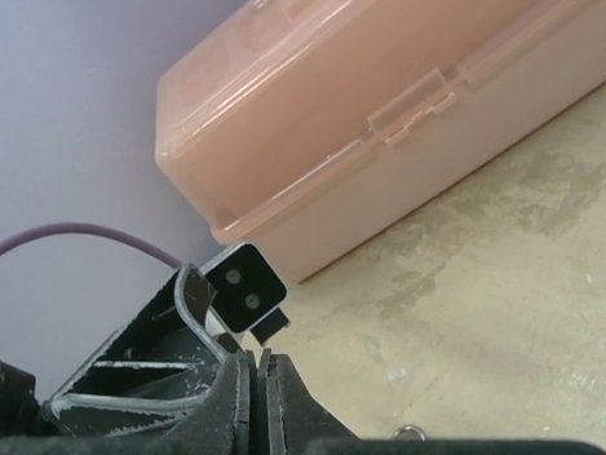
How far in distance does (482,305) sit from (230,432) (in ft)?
1.318

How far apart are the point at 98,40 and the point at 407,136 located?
360 mm

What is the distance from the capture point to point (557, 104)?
51.6 centimetres

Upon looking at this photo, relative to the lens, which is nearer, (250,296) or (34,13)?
(250,296)

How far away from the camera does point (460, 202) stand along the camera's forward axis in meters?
0.537

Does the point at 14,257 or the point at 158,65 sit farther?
the point at 158,65

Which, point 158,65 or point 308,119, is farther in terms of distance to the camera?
point 158,65

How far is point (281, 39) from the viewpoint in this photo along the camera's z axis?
47.1cm

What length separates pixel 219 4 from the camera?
0.690 metres

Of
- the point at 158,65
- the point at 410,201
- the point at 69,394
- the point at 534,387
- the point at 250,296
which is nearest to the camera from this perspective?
the point at 69,394

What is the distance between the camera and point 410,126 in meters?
0.479

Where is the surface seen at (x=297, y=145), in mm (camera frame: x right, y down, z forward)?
(-5, -70, 485)

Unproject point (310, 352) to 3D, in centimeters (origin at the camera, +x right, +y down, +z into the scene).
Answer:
(0.7, 11.9, 53.0)

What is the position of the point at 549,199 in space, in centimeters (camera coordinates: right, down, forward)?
(20.5, -2.3, 48.1)

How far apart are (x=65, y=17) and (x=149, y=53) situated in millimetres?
98

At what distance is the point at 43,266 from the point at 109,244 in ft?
0.259

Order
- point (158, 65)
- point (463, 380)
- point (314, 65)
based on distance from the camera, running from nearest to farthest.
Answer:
point (463, 380)
point (314, 65)
point (158, 65)

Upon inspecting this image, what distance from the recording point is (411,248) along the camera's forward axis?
538 mm

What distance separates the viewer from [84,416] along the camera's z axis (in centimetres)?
19.3

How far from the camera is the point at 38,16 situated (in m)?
0.570

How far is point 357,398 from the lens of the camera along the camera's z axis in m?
0.467

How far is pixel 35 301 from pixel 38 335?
42 millimetres

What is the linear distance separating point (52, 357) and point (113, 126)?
282 mm
